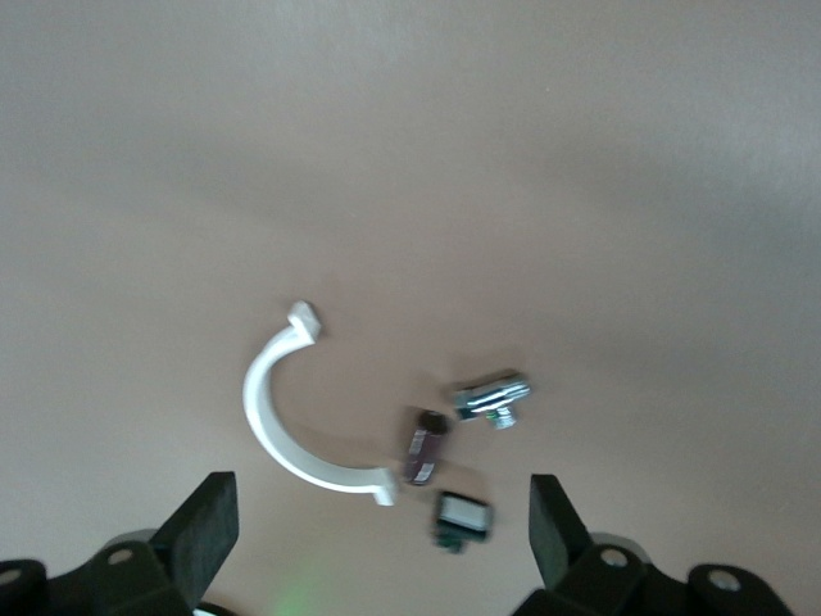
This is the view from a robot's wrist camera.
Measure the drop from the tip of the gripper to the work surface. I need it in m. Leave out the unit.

0.226

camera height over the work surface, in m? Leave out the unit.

0.345

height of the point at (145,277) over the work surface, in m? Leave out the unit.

0.000

